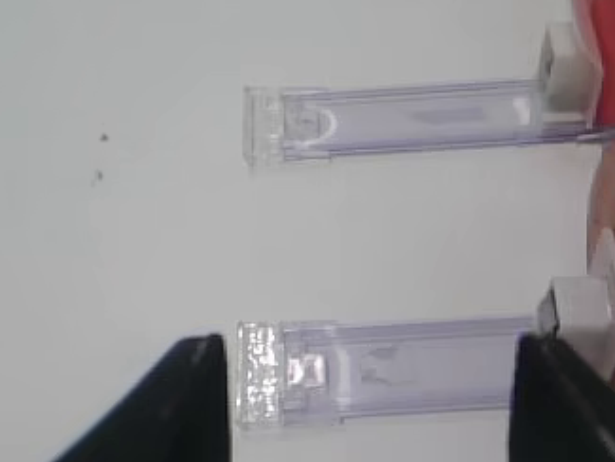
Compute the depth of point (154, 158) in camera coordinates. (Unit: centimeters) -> 39.6 cm.
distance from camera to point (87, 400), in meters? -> About 0.342 m.
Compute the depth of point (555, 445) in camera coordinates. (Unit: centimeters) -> Point (555, 445) sits about 9.7 cm away.
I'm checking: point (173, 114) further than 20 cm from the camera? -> Yes.
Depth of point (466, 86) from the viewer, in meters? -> 0.402 m from the camera.
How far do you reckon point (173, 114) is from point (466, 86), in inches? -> The distance is about 5.1 in.
